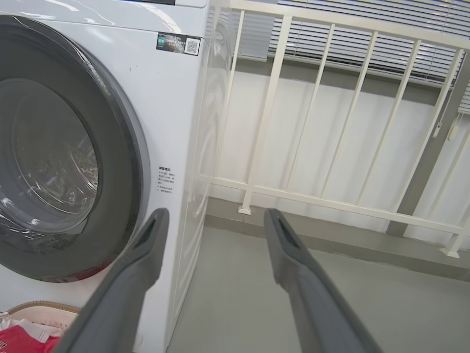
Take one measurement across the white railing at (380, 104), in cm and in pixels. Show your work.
Actual size ~ 85.1 cm
Edge pixels: (360, 214), (395, 24)
Size in the image = sqrt((395 - 360)**2 + (214 - 24)**2) = 193 px
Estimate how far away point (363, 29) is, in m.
0.924
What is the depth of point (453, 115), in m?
1.032
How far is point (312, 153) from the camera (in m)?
1.236
